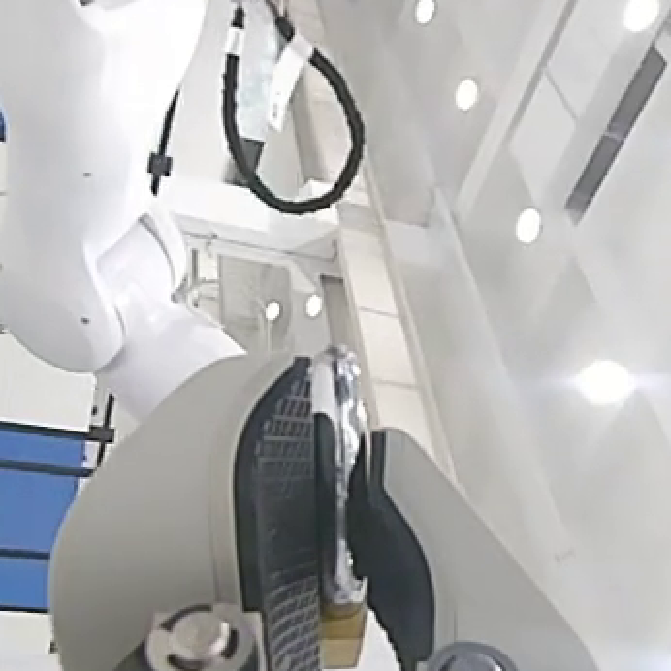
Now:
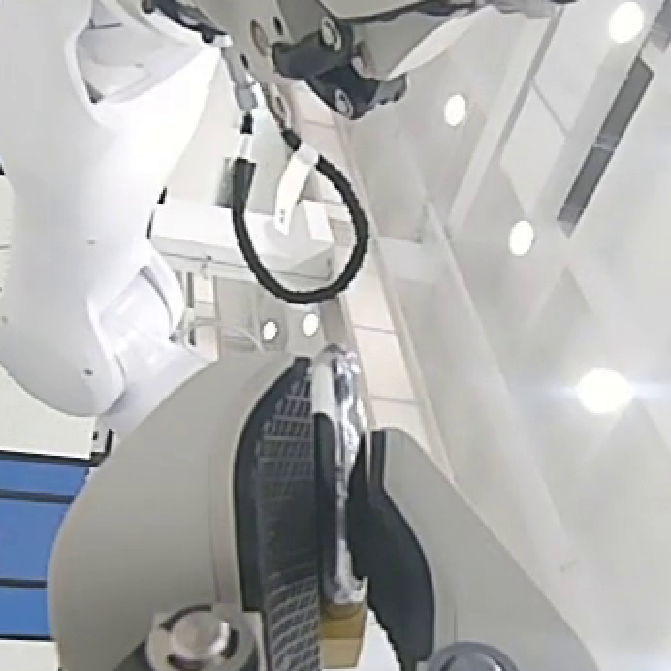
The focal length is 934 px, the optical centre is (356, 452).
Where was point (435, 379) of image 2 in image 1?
[437, 365]
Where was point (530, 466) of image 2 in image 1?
[528, 455]
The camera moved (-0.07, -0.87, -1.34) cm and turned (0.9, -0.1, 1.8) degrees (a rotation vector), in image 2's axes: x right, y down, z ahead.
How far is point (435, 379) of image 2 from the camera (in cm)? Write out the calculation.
In image 1: (437, 365)
Lens distortion: small
Without the rotation = (437, 365) rotated by (-0.9, 0.1, -1.8) degrees = (436, 377)
Disparity in y = 377 − 379 = -2 px, too small to triangulate
Estimated depth ≈ 683.5 cm
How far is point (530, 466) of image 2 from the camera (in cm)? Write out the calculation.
In image 1: (528, 455)
Lens distortion: small
Without the rotation = (528, 455) rotated by (-0.9, 0.1, -1.8) degrees = (530, 464)
Disparity in y = 464 − 466 = -2 px, too small to triangulate
Estimated depth ≈ 599.1 cm
